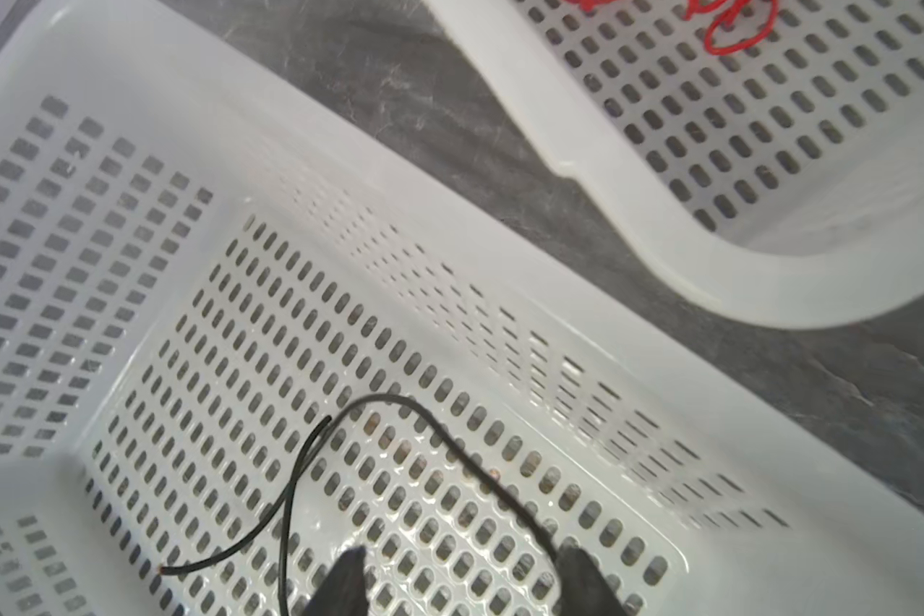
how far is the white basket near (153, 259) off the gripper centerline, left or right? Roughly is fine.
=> Left 16 centimeters.
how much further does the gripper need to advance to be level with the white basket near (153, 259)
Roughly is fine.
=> 18 centimeters.
